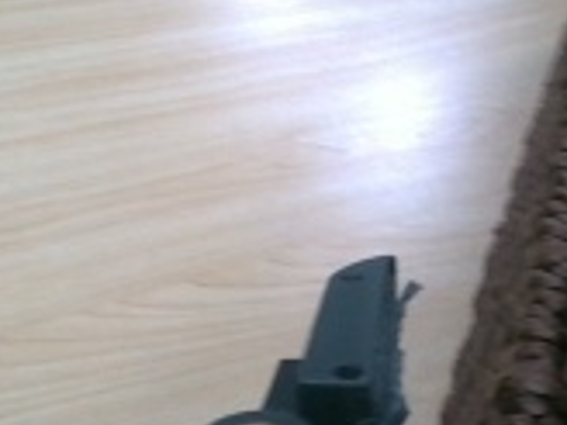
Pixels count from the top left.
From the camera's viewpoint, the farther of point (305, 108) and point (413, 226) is point (305, 108).
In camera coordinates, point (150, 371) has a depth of 24.4cm.
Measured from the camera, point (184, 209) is 30.2cm away.
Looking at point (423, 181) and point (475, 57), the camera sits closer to point (423, 181).
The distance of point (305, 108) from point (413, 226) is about 8.8cm.
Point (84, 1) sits 42.0cm from the camera.
